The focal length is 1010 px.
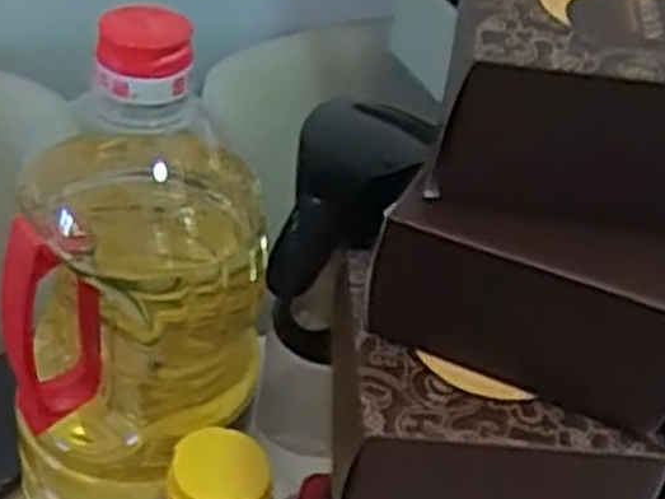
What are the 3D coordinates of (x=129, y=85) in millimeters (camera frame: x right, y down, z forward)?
(-68, -55, 335)

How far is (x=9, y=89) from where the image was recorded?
74.5 cm

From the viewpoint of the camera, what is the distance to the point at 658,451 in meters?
0.307

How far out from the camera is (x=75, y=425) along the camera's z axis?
0.417 metres

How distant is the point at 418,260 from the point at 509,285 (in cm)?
2.6

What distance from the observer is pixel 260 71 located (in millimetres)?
762

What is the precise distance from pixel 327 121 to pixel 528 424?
14.3cm

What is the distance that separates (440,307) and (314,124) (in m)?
0.102

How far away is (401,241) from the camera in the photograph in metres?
0.310

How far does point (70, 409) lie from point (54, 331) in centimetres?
6.3

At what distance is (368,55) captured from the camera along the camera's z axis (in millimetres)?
782

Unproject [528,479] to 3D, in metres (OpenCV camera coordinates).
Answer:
(0.056, 0.068, 0.310)

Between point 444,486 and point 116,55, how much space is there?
0.172 meters

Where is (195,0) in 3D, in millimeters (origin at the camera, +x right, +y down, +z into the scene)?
(-105, -188, 770)

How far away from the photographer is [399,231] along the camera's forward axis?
1.012ft

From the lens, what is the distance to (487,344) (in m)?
0.318

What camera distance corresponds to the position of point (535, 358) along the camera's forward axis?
0.314m
